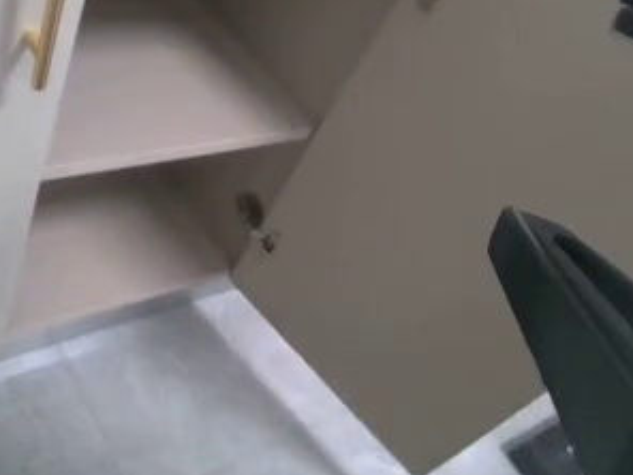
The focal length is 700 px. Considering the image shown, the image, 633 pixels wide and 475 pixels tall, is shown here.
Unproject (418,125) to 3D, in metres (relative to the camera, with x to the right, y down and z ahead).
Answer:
(0.107, -0.124, 0.811)

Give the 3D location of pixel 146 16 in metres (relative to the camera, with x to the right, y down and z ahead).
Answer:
(-0.226, -0.293, 0.906)

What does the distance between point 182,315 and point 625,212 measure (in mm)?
679

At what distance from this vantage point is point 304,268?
38.66 inches

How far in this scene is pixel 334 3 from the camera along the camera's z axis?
0.853 meters

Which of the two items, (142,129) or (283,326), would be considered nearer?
(142,129)

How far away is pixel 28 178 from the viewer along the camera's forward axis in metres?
0.601

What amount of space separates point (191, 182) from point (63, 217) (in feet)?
0.706

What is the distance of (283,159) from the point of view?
956 millimetres

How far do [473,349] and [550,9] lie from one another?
37.8cm

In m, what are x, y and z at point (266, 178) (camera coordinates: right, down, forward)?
(-0.074, -0.082, 0.985)

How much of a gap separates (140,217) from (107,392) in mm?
272

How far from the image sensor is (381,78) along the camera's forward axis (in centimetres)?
82.2

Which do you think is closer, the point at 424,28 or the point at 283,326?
the point at 424,28

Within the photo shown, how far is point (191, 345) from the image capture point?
1099mm

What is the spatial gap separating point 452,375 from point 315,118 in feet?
1.185

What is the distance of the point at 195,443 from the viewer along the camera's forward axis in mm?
985

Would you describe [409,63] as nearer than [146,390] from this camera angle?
Yes

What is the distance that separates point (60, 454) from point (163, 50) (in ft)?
1.792

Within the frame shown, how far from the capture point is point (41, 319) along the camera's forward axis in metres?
0.847

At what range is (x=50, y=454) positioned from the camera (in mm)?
864
